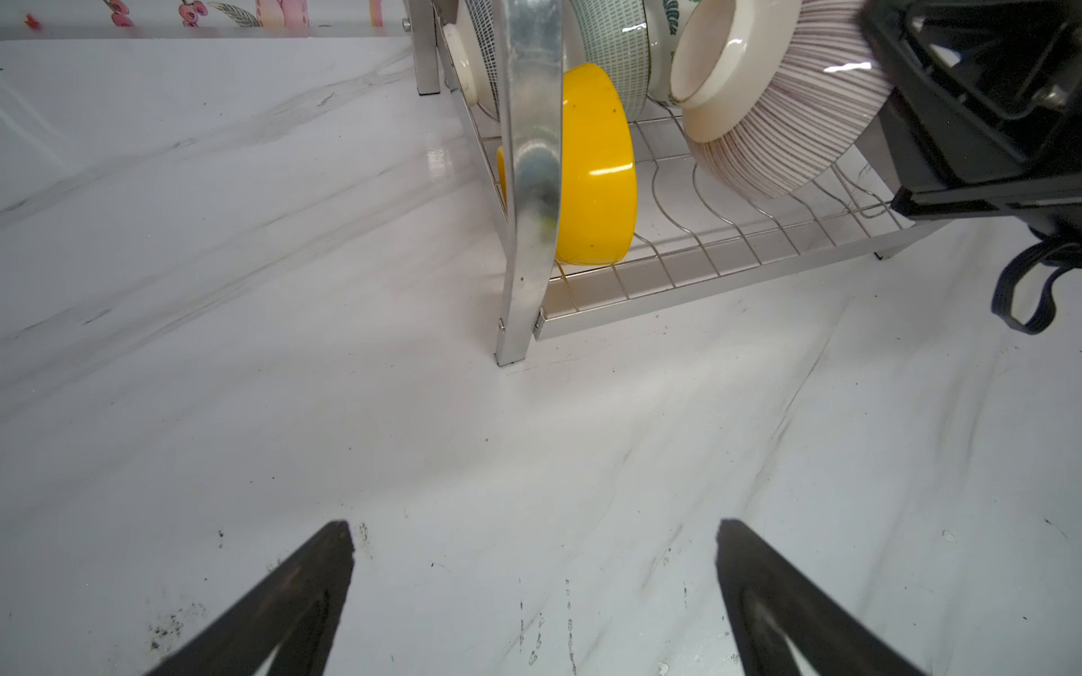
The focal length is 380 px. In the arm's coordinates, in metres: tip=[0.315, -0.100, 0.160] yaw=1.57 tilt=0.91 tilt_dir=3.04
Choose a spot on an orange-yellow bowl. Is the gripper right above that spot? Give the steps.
Orange-yellow bowl: pixel (598, 169)
Going straight down, the gripper lands at: (500, 531)
Gap right in the image ≈ 0.038 m
Gap up in the image ≈ 0.155 m
Image right, in the arm's axes = (cos(yaw), sin(yaw)) = (cos(1.57), sin(1.57)) = (0.001, 1.000)
Image up, in the arm's axes = (-sin(yaw), cos(yaw)) = (-1.000, 0.001)
Move = gap right × image right + gap up × image up = 0.038 × (0.001, 1.000) + 0.155 × (-1.000, 0.001) = (-0.155, 0.038) m
Target = tip + move = (0.315, -0.100) + (-0.155, 0.038) = (0.160, -0.062) m
Distance to move = √((-0.155)² + 0.038²) = 0.160 m
Lined up (within 0.02 m)? 0.160 ≥ 0.02, so no
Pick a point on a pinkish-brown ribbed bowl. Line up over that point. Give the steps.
Pinkish-brown ribbed bowl: pixel (778, 123)
Going straight down, the gripper lands at: (500, 531)
Gap right in the image ≈ 0.110 m
Gap up in the image ≈ 0.154 m
Image right, in the arm's axes = (cos(yaw), sin(yaw)) = (cos(1.57), sin(1.57)) = (0.001, 1.000)
Image up, in the arm's axes = (-sin(yaw), cos(yaw)) = (-1.000, 0.001)
Move = gap right × image right + gap up × image up = 0.110 × (0.001, 1.000) + 0.154 × (-1.000, 0.001) = (-0.154, 0.110) m
Target = tip + move = (0.315, -0.100) + (-0.154, 0.110) = (0.161, 0.010) m
Distance to move = √((-0.154)² + 0.110²) = 0.189 m
Lined up before moving (within 0.02 m)? 0.189 ≥ 0.02, so no
